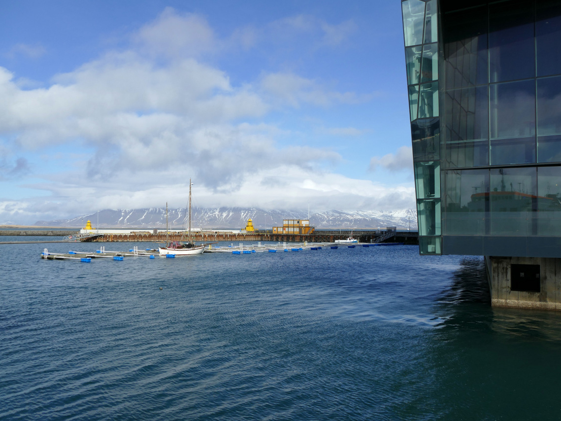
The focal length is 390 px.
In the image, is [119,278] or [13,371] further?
[119,278]

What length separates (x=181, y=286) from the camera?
36702 millimetres

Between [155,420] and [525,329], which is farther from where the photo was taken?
[525,329]

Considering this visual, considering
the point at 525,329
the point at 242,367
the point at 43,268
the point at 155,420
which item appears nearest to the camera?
the point at 155,420

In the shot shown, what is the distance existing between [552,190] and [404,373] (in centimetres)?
1167

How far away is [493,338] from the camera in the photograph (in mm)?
17593

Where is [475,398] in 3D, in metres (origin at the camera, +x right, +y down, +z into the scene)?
(6.11, 5.87, 12.14)

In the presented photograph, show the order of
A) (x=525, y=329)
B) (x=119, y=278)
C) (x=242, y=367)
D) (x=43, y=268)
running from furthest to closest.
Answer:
(x=43, y=268)
(x=119, y=278)
(x=525, y=329)
(x=242, y=367)

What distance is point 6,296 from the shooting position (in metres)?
32.0

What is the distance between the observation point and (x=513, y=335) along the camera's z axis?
17.7 meters

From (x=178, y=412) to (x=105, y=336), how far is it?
10.00 meters

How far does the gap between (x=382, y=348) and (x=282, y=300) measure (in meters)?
12.1

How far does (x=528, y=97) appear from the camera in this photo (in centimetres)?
1893

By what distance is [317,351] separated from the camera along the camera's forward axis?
54.7 feet

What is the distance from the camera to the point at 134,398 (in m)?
12.5

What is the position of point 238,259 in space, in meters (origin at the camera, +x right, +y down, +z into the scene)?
(-6.96, 8.18, 65.23)

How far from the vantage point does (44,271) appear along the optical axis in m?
48.4

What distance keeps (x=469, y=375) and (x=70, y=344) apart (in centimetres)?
1720

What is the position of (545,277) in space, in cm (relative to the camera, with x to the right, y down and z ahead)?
(1340, 340, 1952)

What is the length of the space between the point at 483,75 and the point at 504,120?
8.57 ft

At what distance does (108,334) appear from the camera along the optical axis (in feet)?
65.5

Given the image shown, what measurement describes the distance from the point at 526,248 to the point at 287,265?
129ft
